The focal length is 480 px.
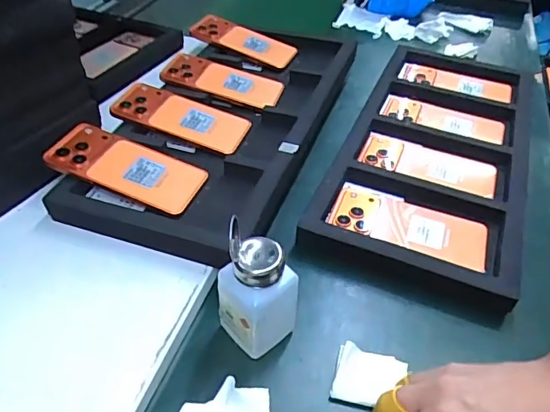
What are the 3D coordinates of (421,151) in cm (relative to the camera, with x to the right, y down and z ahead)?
(20.4, -7.7, 66.6)

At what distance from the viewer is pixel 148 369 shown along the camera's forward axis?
39.9 centimetres

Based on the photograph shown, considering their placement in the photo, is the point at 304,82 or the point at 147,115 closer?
the point at 147,115

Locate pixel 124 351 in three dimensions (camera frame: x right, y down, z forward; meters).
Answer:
(-0.129, 0.125, 0.411)

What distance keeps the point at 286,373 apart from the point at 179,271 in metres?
0.146

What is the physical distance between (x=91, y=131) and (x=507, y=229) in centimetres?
48.7

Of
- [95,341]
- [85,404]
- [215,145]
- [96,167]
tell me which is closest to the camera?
[85,404]

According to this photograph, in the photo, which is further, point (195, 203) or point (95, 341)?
point (195, 203)

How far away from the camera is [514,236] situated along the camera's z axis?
0.536 metres

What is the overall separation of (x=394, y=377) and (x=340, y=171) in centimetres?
26.3

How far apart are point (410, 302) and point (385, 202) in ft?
0.428

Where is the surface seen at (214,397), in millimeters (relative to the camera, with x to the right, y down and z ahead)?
(-50, 157, 392)

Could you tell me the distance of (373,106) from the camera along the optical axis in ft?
2.399

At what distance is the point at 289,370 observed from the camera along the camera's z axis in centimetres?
42.9

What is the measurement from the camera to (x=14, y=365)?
0.398m

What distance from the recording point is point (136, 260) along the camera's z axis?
489 millimetres

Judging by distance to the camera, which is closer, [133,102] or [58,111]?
[58,111]

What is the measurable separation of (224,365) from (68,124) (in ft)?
1.072

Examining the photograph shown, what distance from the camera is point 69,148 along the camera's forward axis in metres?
0.526

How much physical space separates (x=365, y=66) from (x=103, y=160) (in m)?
0.520

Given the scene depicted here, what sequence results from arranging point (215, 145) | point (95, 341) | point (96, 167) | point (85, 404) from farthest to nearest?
point (215, 145) > point (96, 167) > point (95, 341) > point (85, 404)

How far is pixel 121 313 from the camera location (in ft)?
1.433

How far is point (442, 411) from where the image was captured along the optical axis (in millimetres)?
313
